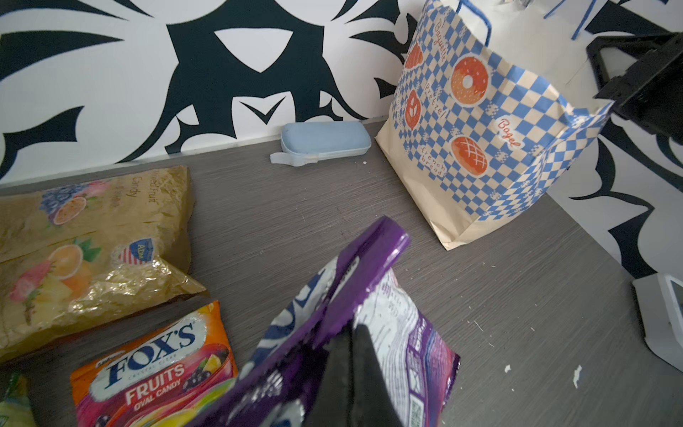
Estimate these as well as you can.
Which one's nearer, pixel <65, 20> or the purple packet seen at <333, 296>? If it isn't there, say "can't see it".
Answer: the purple packet seen at <333, 296>
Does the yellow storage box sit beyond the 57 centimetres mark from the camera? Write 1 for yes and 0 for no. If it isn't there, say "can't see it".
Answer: can't see it
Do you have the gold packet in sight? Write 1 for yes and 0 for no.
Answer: 1
